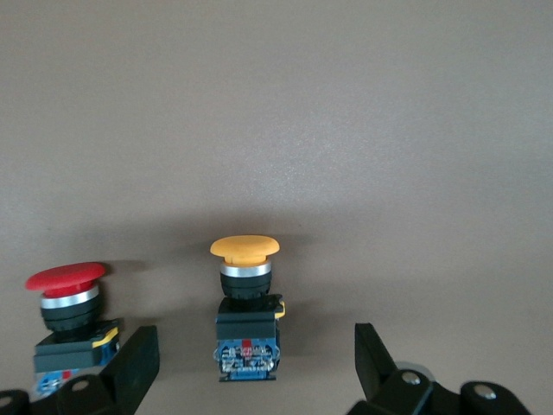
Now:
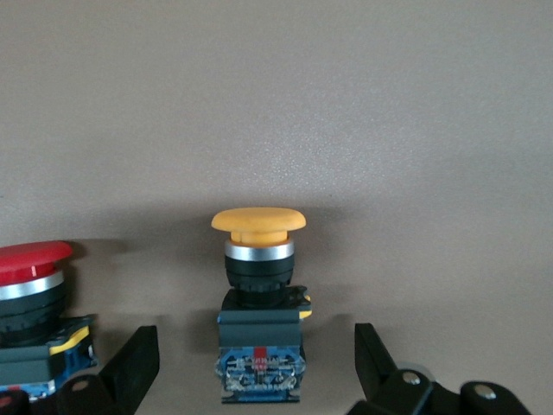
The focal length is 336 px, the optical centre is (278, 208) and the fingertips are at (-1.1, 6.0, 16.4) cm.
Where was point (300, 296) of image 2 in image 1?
[276, 301]
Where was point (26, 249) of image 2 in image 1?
[72, 270]
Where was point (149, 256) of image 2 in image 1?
[163, 272]
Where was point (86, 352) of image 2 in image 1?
[114, 347]
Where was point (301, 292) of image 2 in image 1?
[277, 299]
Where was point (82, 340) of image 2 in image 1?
[113, 337]
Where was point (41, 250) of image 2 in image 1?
[84, 270]
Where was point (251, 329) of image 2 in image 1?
[240, 327]
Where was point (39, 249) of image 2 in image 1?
[82, 270]
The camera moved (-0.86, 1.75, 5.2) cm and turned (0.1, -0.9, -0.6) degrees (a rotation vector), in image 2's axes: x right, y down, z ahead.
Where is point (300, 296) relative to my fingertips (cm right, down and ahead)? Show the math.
Same point in image 1: (276, 301)
Lens distortion: small
With the camera's turn undone = (276, 301) rotated by (-0.1, 0.9, 0.6) degrees = (280, 302)
Shift in x = 280 − 300 = -20 px
Pixels from centre = 280 − 278 = 2 px
Depth = (focal length × move right − pixels from centre × move ahead) ÷ shift = (336 × (-0.86) − 2 × 5.2) ÷ (-20) = (-288.96 − 10.4) ÷ (-20) = -299.36 ÷ (-20) = 15.0 cm
Right of the camera = (x − centre x) × depth ÷ focal length = (300 − 278) × 15.0 ÷ 336 = 1.0 cm
Down from the camera = (y − centre y) × depth ÷ focal length = (296 − 208) × 15.0 ÷ 336 = 3.9 cm
Offset = (right, down, depth) − fingertips = (1.0, 3.9, 15.0) − (-1.1, 6.0, 16.4) = (2.1, -2.1, -1.4) cm
Is that point where the fingertips would close? no
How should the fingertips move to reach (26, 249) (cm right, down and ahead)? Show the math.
Same point in image 1: (72, 270)
Lens distortion: small
With the camera's turn undone = (72, 270) rotated by (-0.1, 0.9, 0.6) degrees = (78, 268)
Shift in x = 78 − 26 = 52 px
Pixels from centre = 78 − 278 = -200 px
Depth = (focal length × move right − pixels from centre × move ahead) ÷ shift = (336 × (-0.86) − (-200) × 5.2) ÷ 52 = (-288.96 − (-1040)) ÷ 52 = 751.04 ÷ 52 = 14.4 cm
Right of the camera ≈ -11.0 cm
Down from the camera ≈ 1.8 cm
Offset = (right, down, depth) − fingertips = (-11.0, 1.8, 14.4) − (-1.1, 6.0, 16.4) = (-9.9, -4.2, -2.0) cm
Is that point where the fingertips would close? no
